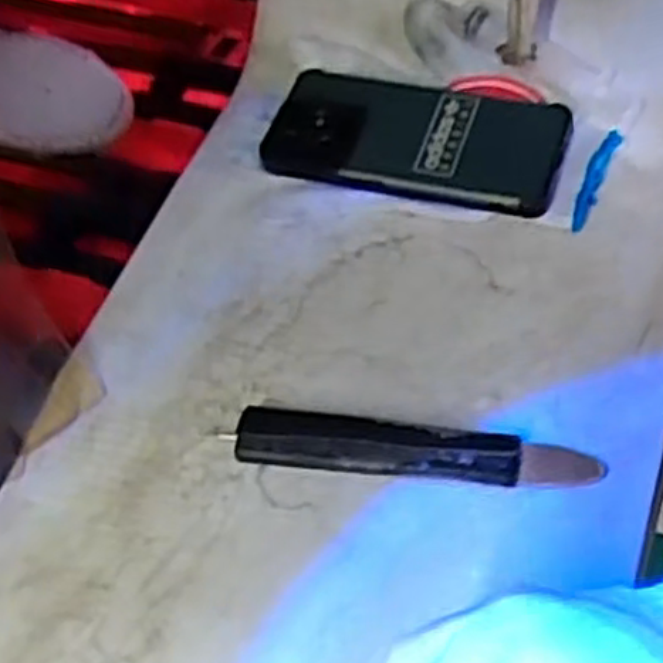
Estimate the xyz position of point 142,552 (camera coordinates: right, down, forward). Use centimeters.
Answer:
(-8.2, 9.9, 43.9)

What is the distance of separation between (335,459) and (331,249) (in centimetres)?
13.4

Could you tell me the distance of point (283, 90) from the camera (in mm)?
608

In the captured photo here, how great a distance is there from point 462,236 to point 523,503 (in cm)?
16.4

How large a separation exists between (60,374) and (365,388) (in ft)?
0.491

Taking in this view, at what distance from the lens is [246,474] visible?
0.458 metres

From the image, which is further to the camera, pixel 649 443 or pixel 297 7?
pixel 297 7

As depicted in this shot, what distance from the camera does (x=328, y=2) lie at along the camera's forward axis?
62.8 centimetres

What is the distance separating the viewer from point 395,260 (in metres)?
0.525

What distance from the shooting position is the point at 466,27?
57.5 cm

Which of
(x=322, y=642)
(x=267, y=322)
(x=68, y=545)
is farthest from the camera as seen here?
(x=267, y=322)

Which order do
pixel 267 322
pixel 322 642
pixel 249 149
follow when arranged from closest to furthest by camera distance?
pixel 322 642 → pixel 267 322 → pixel 249 149

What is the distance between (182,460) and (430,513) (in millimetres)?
122

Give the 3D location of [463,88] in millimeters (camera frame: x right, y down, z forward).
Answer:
(80, -143, 582)

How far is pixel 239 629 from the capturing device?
416 millimetres

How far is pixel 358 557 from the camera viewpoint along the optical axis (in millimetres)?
423

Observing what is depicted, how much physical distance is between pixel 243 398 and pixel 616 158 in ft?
0.814

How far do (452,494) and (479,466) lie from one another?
1.8 centimetres

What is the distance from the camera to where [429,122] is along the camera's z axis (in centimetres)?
55.8

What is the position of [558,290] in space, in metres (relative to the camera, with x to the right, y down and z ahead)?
(0.120, -0.022, 0.499)

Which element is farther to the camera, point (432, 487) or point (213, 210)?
point (213, 210)

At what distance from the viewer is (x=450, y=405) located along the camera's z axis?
0.466m

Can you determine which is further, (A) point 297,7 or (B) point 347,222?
(A) point 297,7
